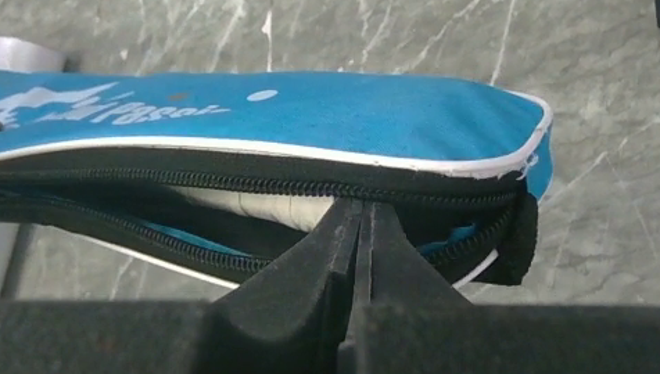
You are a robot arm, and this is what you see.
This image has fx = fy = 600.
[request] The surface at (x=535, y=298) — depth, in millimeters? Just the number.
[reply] 367
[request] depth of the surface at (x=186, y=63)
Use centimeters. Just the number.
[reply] 56.1
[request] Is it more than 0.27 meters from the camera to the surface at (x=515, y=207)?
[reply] No.
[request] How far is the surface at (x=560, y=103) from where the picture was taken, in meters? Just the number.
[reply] 0.375
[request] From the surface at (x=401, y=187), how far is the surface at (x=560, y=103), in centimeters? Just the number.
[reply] 27.7
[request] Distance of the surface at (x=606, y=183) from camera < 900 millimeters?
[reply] Yes.
